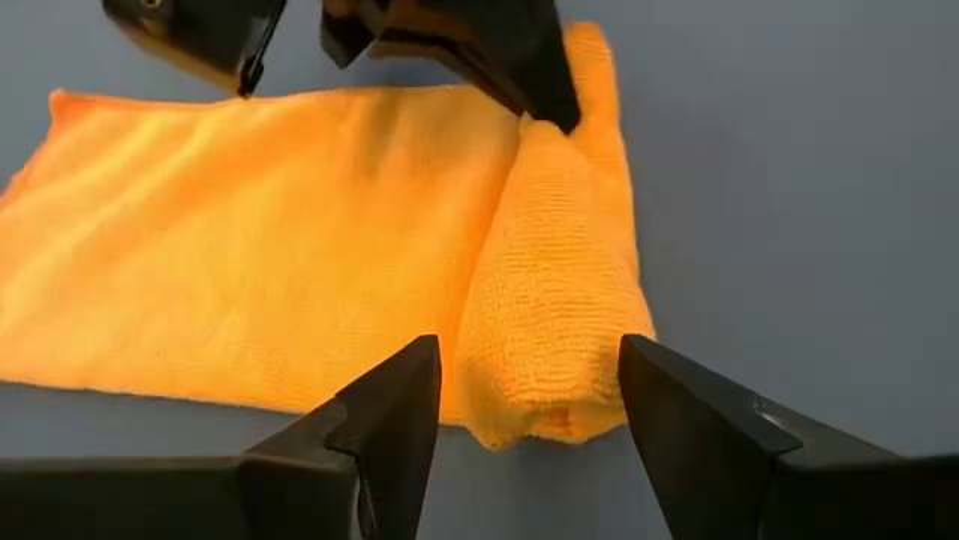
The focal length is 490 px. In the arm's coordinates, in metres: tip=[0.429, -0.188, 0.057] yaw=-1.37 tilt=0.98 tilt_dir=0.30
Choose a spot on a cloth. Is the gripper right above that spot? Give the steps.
Cloth: pixel (247, 239)
Going straight down, the gripper lands at: (528, 360)
Gap right in the picture ≈ -0.114 m
Gap up in the picture ≈ 0.079 m
Picture right, in the arm's axes = (cos(yaw), sin(yaw)) = (cos(-1.37), sin(-1.37)) = (0.199, -0.980)
Picture up, in the arm's axes = (-sin(yaw), cos(yaw)) = (0.980, 0.199)
Move = gap right · picture right + gap up · picture up = -0.114 · (0.199, -0.980) + 0.079 · (0.980, 0.199) = (0.055, 0.127) m
Target = tip + move = (0.429, -0.188) + (0.055, 0.127) = (0.484, -0.061) m
Distance to move = √(0.055² + 0.127²) = 0.138 m
Lined up (within 0.02 m)? 0.138 ≥ 0.02, so no
